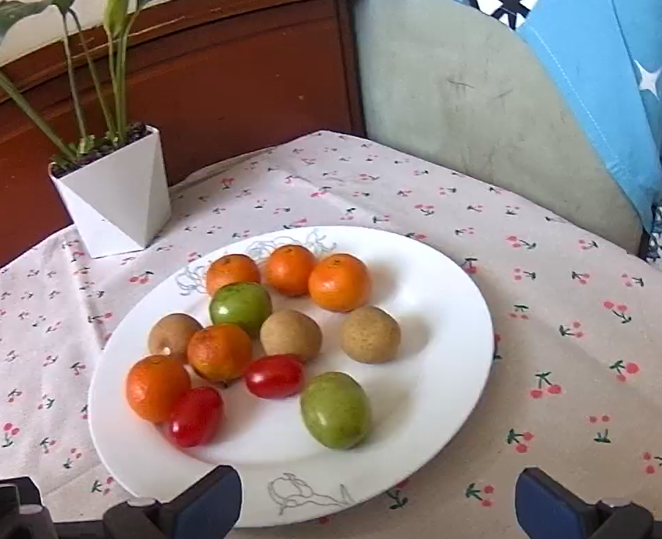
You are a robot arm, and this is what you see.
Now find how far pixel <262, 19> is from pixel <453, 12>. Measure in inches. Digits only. 6.9
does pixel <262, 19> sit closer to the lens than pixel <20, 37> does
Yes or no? Yes
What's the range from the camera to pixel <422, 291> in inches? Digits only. 10.5
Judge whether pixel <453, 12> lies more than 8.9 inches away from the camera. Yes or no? Yes
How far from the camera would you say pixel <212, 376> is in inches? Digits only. 9.0
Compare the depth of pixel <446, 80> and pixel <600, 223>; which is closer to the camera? pixel <600, 223>
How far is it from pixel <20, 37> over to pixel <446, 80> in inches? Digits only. 25.5
